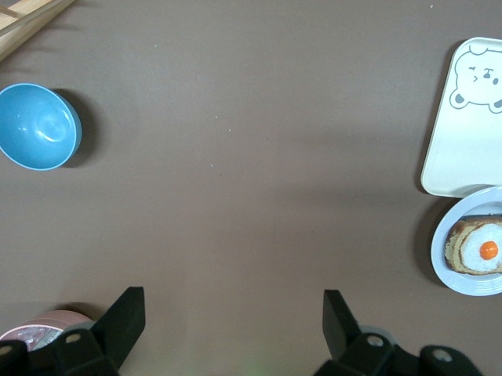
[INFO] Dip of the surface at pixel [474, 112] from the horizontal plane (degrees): 1 degree
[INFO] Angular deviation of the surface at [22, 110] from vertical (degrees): 50 degrees
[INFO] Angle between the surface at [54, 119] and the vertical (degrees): 83 degrees
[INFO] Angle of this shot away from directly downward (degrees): 14 degrees
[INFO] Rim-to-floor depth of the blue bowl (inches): 1.5 inches
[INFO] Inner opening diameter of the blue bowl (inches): 4.9 inches
